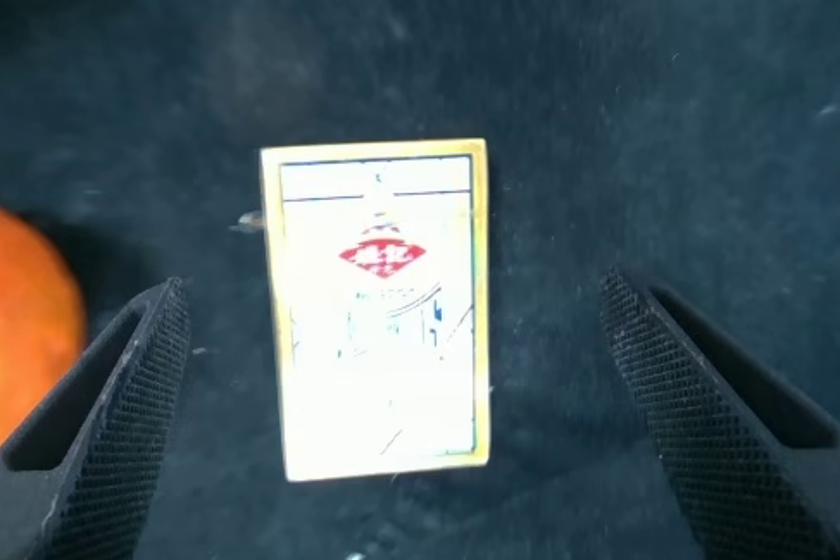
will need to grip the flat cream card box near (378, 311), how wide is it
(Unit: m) ~0.061 meters
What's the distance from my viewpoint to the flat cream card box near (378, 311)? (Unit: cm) ~16.0 centimeters
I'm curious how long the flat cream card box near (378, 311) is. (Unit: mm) ~97 millimeters
